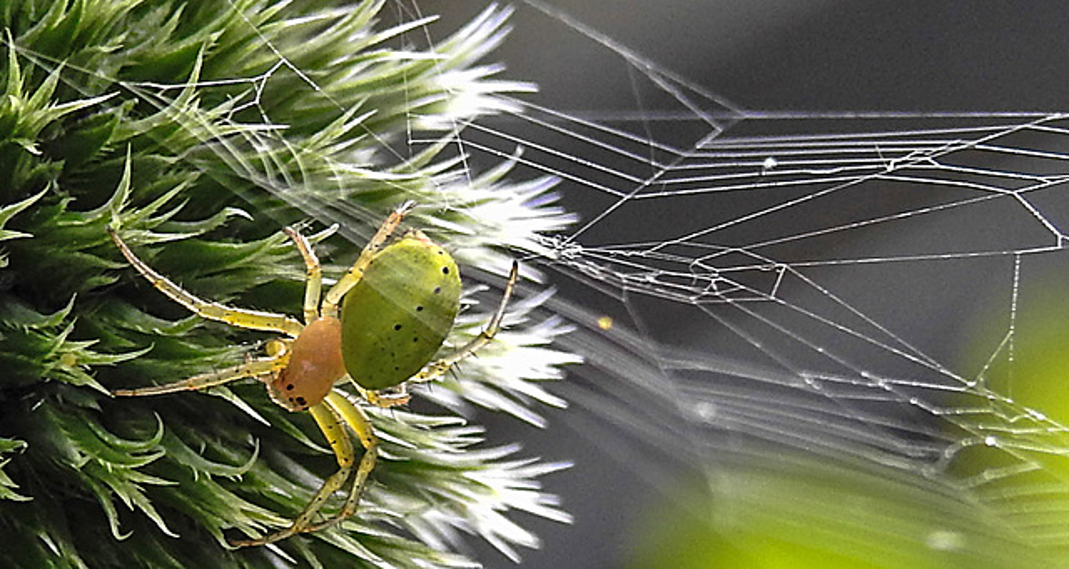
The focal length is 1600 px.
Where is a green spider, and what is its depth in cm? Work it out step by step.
Pixel: (346, 346)
Edge pixels: (112, 392), (513, 262)
Apparent size = √((513 - 112)² + (392 - 262)²) = 422 px
True size ≈ 1.3 cm
Distance = focal length × true size / apparent size = 1600 × 1.3 / 422 = 4.9 cm
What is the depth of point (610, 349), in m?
0.051
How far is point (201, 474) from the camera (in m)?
0.054
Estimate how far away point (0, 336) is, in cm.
5.1
